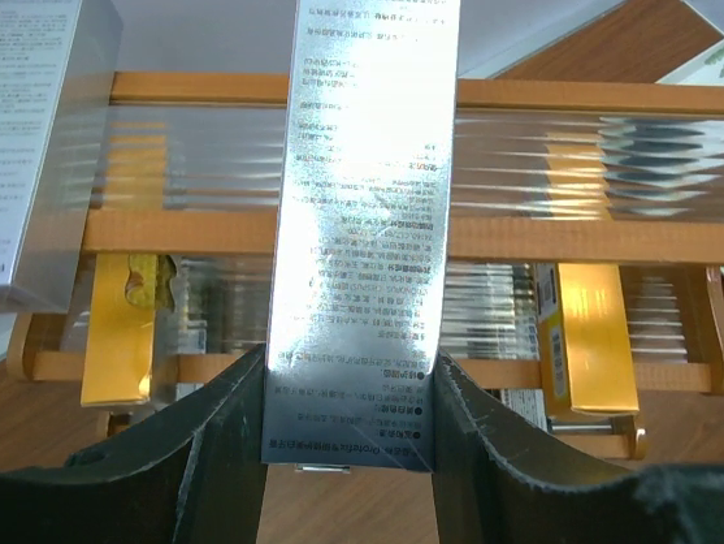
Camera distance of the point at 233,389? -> 10.3 cm
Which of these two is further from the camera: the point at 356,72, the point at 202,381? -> The point at 202,381
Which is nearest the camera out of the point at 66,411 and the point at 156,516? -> The point at 156,516
